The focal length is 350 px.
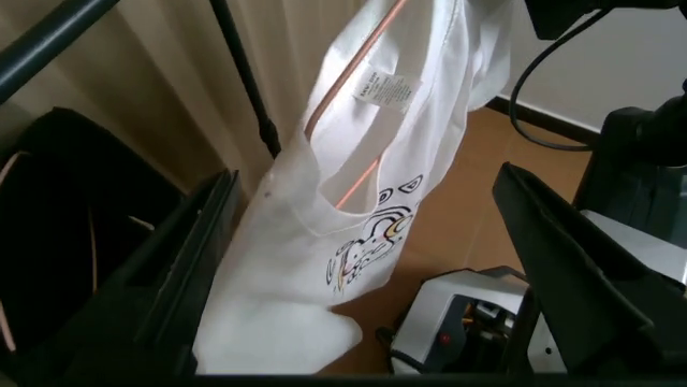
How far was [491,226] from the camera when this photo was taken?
1.411 metres

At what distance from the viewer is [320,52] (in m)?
1.188

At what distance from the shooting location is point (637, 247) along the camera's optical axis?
1.570 ft

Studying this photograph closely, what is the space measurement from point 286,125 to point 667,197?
1.010 metres

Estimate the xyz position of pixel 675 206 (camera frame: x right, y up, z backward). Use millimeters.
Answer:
(489, -20, -501)

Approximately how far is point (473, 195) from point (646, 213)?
0.968m

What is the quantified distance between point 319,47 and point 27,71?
1.063m

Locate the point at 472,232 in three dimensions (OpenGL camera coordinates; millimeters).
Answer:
(537, -158, -1406)

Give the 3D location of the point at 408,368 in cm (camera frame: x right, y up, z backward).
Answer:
(19.8, -50.7, -100.5)

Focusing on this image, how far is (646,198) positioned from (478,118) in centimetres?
113.8

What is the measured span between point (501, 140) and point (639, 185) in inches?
42.44

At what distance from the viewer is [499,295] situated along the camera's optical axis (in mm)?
1069

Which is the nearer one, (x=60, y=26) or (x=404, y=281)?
(x=60, y=26)

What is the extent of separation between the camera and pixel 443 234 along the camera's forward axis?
1.406m

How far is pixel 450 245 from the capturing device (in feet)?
4.560

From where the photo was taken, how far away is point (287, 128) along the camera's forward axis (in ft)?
4.077

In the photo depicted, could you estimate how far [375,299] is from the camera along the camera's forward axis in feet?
4.285

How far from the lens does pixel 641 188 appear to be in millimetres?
516

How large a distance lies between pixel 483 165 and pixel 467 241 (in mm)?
353
